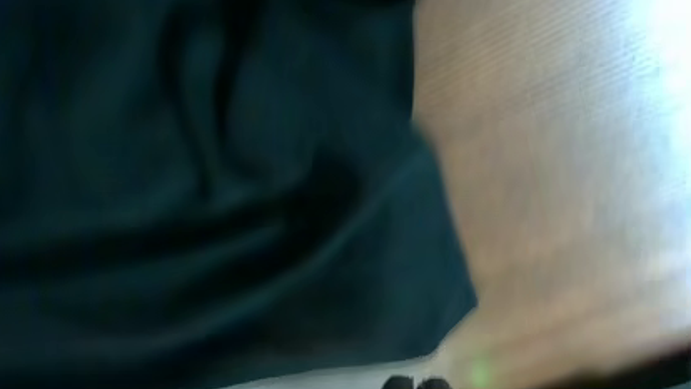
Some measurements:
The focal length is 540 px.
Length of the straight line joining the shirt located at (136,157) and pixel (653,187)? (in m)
Estimated: 0.220 metres.
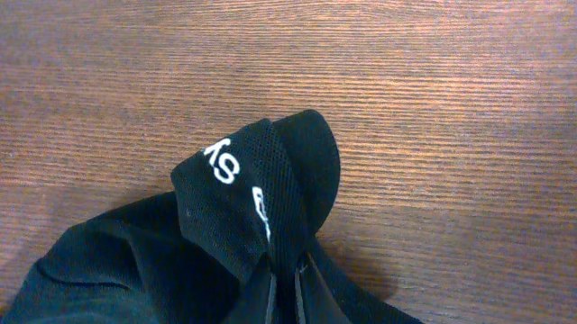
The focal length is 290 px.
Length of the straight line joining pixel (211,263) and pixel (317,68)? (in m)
Estimated: 0.105 metres.
